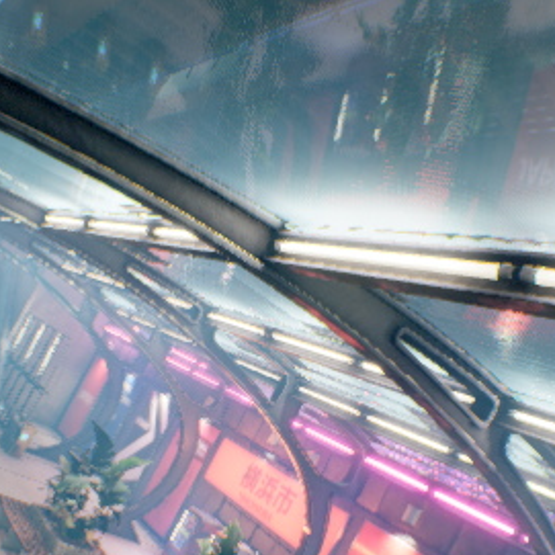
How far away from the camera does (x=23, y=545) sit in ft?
45.0

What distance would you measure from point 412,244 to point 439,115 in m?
16.0

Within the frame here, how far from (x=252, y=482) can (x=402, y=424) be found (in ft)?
29.8

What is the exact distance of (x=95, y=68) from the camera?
96.6ft

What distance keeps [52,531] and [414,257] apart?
1364 cm

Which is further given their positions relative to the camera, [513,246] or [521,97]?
[513,246]

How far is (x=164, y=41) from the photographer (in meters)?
23.6

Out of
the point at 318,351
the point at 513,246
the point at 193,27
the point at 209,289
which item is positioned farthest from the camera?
the point at 209,289

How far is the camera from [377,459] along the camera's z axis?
15.8 metres

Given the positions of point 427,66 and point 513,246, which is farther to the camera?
point 513,246

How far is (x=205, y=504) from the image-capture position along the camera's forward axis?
21201 mm

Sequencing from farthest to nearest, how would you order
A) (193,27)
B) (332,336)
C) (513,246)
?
(332,336), (513,246), (193,27)

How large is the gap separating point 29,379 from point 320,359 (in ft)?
69.6

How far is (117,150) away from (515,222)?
16588 millimetres

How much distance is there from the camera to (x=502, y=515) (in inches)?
536

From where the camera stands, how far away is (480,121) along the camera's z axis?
19.1 metres

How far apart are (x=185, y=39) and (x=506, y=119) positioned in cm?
1132

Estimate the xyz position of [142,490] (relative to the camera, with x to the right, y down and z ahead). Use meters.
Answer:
(-5.31, 8.41, 24.41)

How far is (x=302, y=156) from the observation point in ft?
88.5

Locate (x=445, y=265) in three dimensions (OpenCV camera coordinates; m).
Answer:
(0.96, -0.04, 3.89)

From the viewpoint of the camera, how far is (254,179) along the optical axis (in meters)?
29.1

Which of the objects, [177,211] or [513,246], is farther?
[513,246]

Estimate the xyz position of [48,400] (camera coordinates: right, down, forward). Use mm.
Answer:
(-12023, 6559, 33158)
